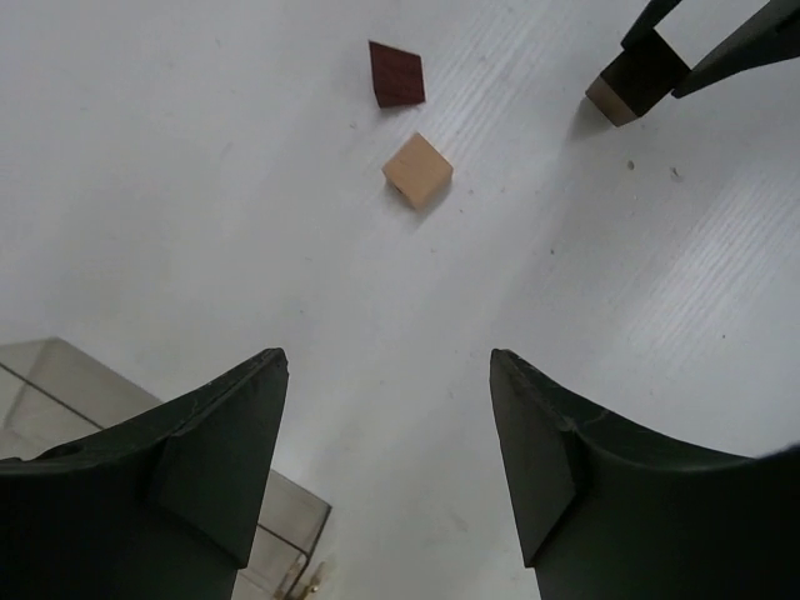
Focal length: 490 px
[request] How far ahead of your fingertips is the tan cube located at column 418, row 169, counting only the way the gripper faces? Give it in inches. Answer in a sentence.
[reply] Along where the gripper points, the separation between its tips and the tan cube located at column 418, row 169 is 6.0 in.
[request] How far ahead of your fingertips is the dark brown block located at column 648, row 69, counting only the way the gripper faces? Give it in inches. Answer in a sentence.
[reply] Along where the gripper points, the separation between its tips and the dark brown block located at column 648, row 69 is 6.0 in.
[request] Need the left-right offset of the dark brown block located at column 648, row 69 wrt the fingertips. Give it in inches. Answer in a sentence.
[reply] Lining my fingers up with the dark brown block located at column 648, row 69 takes a sideways move of 4.8 in right.
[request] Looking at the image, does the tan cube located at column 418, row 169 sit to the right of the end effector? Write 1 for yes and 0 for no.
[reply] 1
